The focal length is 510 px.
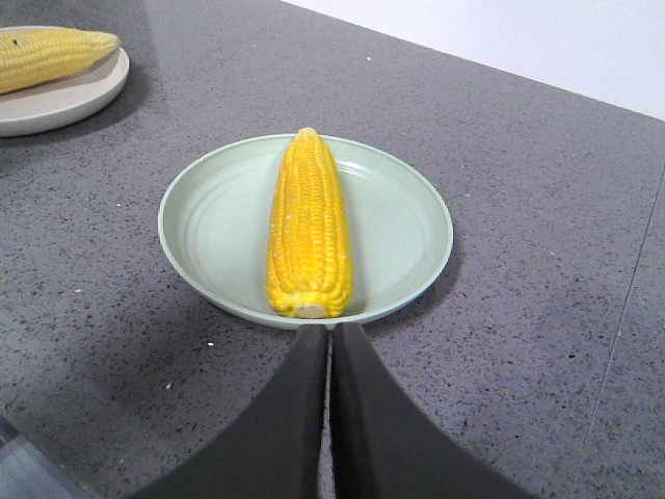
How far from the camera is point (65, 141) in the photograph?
422mm

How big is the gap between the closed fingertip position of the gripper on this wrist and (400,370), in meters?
0.169

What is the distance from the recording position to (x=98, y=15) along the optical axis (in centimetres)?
63.7

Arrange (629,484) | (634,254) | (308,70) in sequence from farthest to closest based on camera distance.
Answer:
(308,70) → (634,254) → (629,484)

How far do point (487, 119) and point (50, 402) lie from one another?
42.8 centimetres

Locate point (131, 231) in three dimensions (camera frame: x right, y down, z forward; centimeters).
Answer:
(-13.4, -0.1, 34.5)

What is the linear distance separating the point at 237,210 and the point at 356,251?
0.089m

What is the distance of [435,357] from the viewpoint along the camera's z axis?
286 mm

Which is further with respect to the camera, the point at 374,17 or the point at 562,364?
the point at 374,17

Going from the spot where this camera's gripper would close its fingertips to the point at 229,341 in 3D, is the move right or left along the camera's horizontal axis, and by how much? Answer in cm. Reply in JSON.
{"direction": "left", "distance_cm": 5.7}

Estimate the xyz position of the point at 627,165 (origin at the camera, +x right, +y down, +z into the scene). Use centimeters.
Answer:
(25.9, -5.9, 45.8)

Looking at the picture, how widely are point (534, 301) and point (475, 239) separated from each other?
0.064 meters

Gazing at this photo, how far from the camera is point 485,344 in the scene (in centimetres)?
29.6

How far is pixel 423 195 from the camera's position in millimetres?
372

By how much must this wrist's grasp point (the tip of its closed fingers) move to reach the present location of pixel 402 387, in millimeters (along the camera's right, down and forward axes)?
(37, 51, 151)

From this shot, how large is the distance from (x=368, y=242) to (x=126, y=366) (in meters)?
0.166

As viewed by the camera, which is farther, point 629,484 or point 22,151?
point 22,151

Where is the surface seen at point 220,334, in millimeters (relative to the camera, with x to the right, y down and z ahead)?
(-62, 56, 286)

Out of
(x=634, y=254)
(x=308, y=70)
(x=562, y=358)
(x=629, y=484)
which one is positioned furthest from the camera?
(x=308, y=70)

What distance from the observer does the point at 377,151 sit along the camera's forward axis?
40.4cm

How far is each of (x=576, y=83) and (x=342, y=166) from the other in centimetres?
33.9

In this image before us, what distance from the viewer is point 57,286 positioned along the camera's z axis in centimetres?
30.4

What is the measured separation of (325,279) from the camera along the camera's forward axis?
0.930 ft

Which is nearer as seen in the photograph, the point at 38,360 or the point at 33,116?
the point at 38,360

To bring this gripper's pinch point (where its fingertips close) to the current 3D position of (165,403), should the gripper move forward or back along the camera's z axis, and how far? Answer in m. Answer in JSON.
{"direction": "forward", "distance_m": 0.135}

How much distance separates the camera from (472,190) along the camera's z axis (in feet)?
1.357

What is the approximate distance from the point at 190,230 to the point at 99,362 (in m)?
0.101
